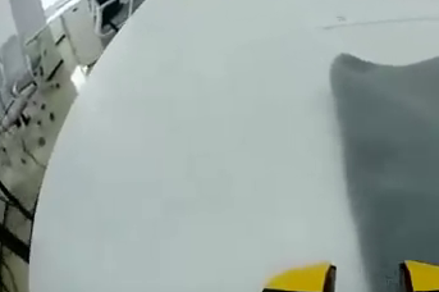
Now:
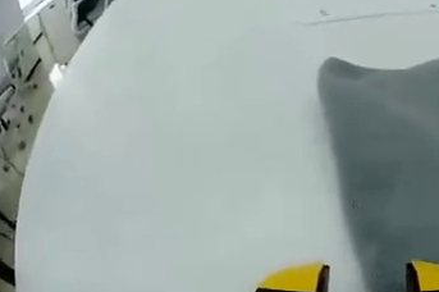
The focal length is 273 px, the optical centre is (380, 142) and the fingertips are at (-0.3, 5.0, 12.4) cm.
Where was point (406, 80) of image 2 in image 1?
[412, 74]
